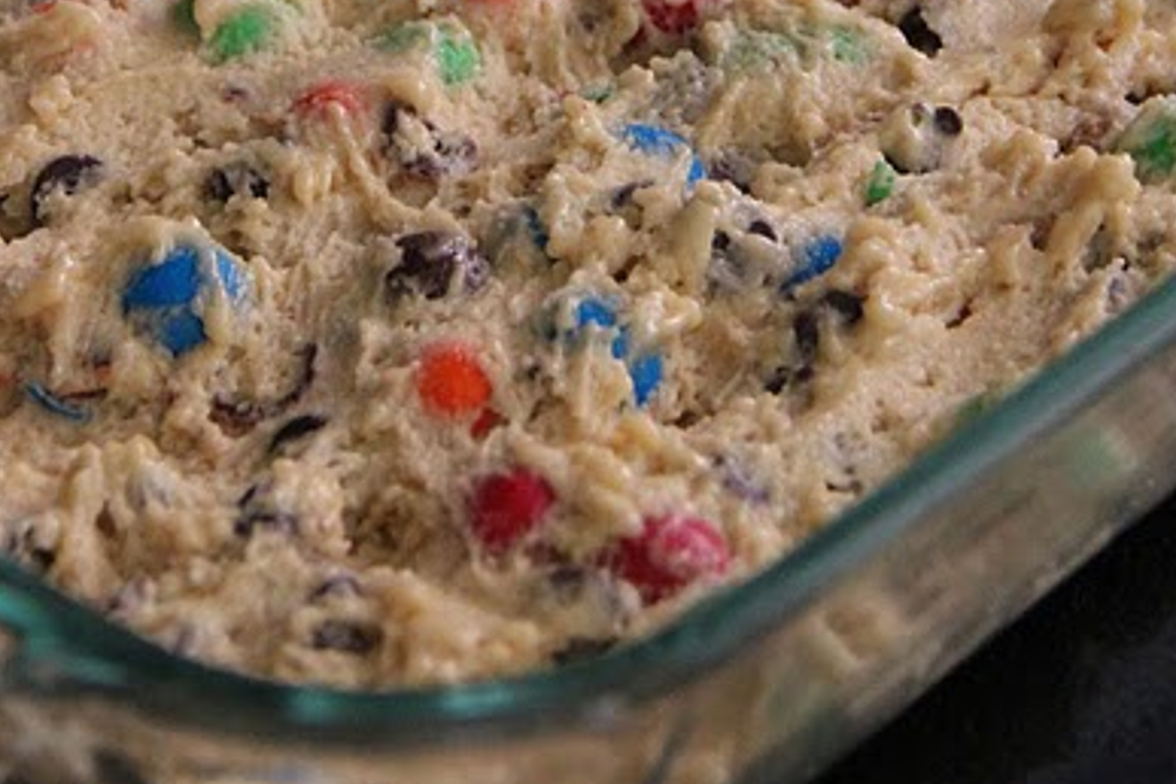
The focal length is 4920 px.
(1) Give me the depth of the point at (262,591). Answer in a sentence.
Solution: The point at (262,591) has a depth from the camera of 0.487 m.
(2) Is the point at (998,439) nearer to the camera than the point at (59,98), or the other way round? Answer in a sentence.
Solution: The point at (59,98) and the point at (998,439) differ in depth, and the closer of them is the point at (998,439).
(3) Work out how far the blue m&m candy at (180,293) is from the camera's viewpoint. Answer in a sentence.
Solution: The distance between the lens and the blue m&m candy at (180,293) is 0.520 m.
(4) How much distance separates the camera from the point at (569,505)? Answer in a sentence.
Solution: The depth of the point at (569,505) is 0.490 m.
(5) Can you measure the blue m&m candy at (180,293) to the point at (262,591)? Answer in a sentence.
Solution: Measured in 3D, the distance from the blue m&m candy at (180,293) to the point at (262,591) is 0.044 m.
(6) What is the direct line distance between the point at (569,505) and the point at (59,98)? Answer in a sentence.
Solution: Measured point to point, the point at (569,505) and the point at (59,98) are 0.091 m apart.
